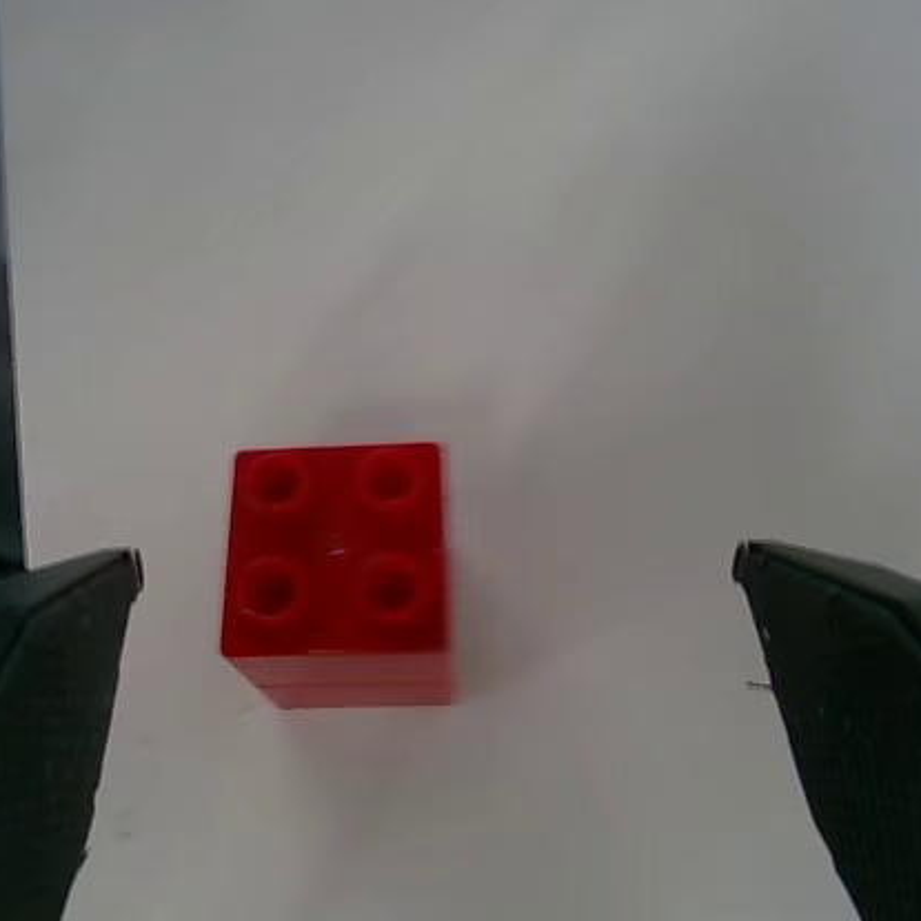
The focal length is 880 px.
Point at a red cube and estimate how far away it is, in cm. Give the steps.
Location: (340, 573)
Endpoints: (225, 580), (449, 572)
Size in the image = sqrt((449 - 225)^2 + (580 - 572)^2) = 224 px
Actual size ≈ 3.1 cm
Distance from the camera = focal length * actual size / size in the image = 880 * 3.1 / 224 = 12.2 cm
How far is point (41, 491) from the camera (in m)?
0.171
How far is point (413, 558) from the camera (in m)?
0.120
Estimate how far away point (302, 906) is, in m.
0.133
